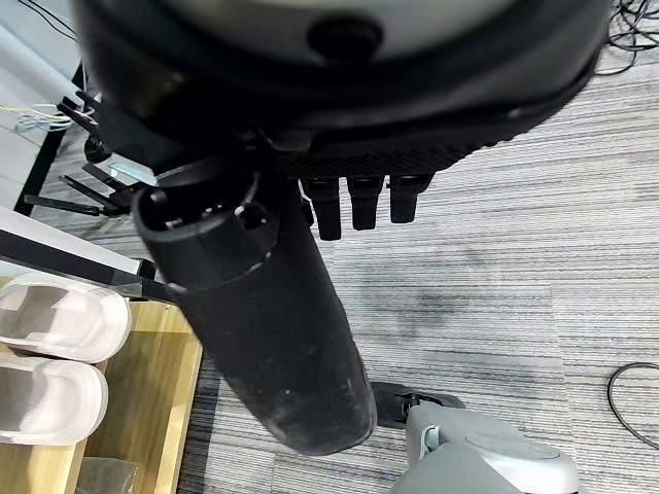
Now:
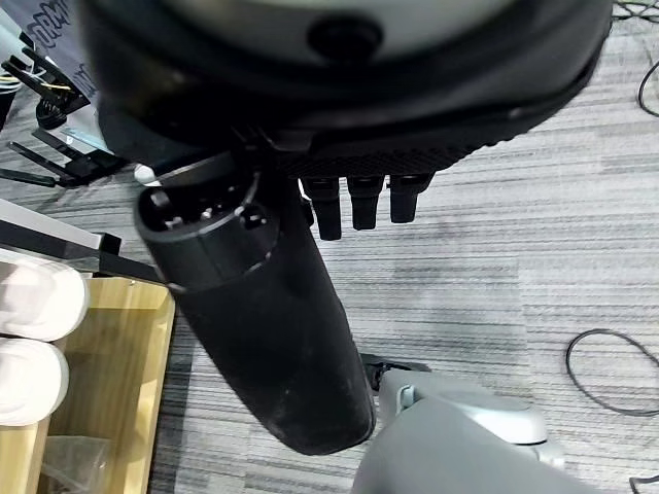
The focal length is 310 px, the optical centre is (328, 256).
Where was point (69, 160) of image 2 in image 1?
[113, 190]
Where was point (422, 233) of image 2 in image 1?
[449, 260]
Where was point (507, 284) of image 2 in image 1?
[540, 314]
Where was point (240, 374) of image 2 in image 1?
on the gripper
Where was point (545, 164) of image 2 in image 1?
[574, 191]
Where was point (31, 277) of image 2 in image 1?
[79, 301]
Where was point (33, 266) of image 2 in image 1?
[82, 291]
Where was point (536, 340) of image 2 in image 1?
[575, 373]
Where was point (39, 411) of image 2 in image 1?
[80, 431]
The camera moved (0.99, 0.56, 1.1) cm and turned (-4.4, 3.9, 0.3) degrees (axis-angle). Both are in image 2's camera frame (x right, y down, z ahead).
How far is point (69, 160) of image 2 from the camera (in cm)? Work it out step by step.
Same point in image 1: (113, 190)
Lens distortion: small
With the camera's turn undone = (113, 190) rotated by (4.4, -3.9, -0.3) degrees = (75, 162)
Parallax in x = 75 - 69 = 6 px, too small to triangulate
Estimated depth: about 89.8 cm
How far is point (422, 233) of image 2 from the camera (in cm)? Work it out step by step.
Same point in image 1: (449, 260)
Lens distortion: small
With the camera's turn undone = (449, 260) rotated by (4.4, -3.9, -0.3) degrees = (425, 236)
Parallax in x = 425 - 422 = 3 px, too small to triangulate
Estimated depth: about 58.6 cm
